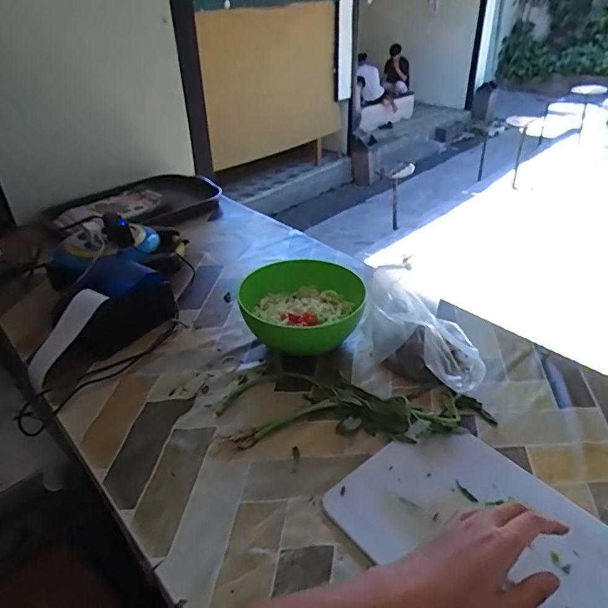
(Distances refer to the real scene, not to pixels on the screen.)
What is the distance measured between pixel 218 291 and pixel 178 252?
11.9 centimetres

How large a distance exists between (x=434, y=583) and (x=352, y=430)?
0.859 feet

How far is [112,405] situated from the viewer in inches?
25.12

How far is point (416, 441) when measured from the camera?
0.56 metres

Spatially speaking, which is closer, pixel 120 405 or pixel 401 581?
pixel 401 581

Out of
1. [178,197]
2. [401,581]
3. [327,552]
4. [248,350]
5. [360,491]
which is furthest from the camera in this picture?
[178,197]

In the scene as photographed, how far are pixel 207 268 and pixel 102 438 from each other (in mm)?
416

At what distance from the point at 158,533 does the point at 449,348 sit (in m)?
0.39

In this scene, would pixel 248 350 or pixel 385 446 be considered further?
pixel 248 350

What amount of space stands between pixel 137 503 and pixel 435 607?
0.33 m

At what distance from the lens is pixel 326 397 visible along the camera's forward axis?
2.052 ft

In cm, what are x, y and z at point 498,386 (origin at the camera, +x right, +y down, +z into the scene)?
(26.5, 11.2, 64.9)

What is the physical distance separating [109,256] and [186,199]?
46.7 centimetres

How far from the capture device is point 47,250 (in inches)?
34.34

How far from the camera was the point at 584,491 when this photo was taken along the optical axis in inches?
20.16

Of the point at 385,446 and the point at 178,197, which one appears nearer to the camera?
the point at 385,446

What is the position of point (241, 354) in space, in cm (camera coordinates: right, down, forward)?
(-9.3, 7.6, 71.3)

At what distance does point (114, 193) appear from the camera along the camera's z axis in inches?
47.75

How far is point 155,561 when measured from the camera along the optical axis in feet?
1.50

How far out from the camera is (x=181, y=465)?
549 millimetres

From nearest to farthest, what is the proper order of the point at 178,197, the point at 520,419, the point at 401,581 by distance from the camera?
the point at 401,581, the point at 520,419, the point at 178,197

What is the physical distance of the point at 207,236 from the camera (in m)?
1.05

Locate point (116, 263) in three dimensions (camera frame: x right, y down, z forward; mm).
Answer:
(-321, -69, 815)
